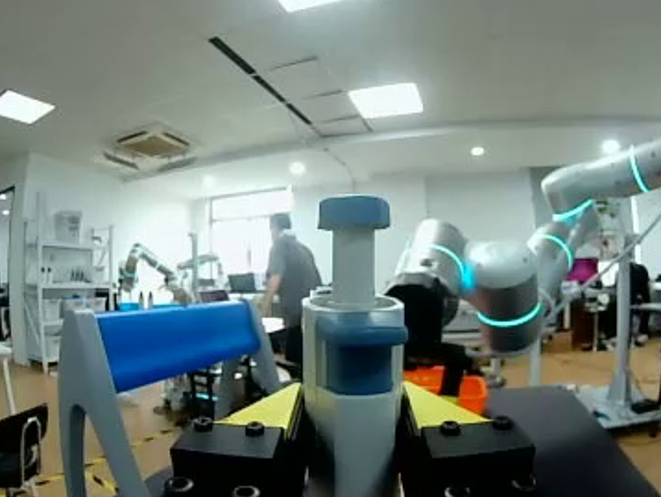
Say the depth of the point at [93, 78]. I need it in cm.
about 253.9 centimetres
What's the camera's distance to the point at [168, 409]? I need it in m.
about 2.782 metres
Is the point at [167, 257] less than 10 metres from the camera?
yes
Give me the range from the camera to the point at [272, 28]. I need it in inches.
about 89.7 inches
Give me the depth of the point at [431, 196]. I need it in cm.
about 545.8 centimetres
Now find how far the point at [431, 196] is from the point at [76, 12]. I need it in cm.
about 486.9 centimetres
